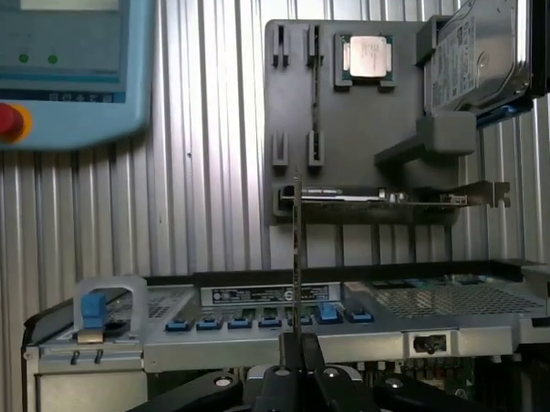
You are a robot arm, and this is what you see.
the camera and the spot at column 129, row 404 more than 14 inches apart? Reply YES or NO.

NO

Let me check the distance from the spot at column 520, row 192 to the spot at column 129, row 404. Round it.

around 17 inches

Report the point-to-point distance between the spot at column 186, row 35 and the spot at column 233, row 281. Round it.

around 11 inches

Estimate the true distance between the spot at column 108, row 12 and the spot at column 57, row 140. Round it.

around 5 inches

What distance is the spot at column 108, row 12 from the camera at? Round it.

around 14 inches

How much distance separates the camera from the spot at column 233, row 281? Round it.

around 15 inches

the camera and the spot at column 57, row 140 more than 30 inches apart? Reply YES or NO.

NO

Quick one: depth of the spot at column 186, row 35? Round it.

around 15 inches

